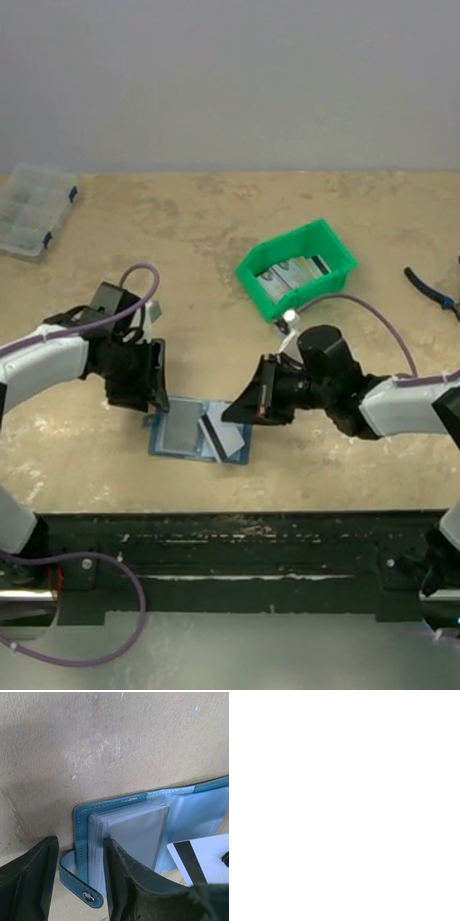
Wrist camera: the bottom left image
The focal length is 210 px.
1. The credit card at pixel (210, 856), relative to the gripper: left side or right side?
It's right for the credit card at pixel (210, 856).
